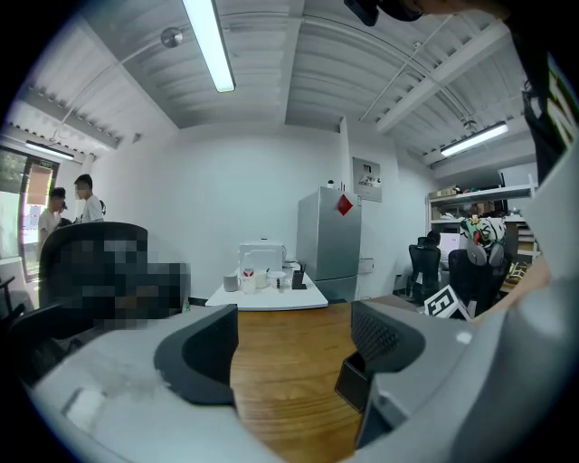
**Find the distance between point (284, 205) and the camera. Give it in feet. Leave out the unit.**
5.5

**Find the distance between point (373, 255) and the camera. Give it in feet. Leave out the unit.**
5.5

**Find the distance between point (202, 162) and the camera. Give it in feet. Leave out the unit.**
5.0

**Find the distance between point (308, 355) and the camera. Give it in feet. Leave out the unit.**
1.1

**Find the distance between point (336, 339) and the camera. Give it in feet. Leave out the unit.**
1.3

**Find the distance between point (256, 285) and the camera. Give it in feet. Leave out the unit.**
2.5

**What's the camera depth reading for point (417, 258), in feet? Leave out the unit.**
4.8

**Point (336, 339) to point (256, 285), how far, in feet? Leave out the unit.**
1.7

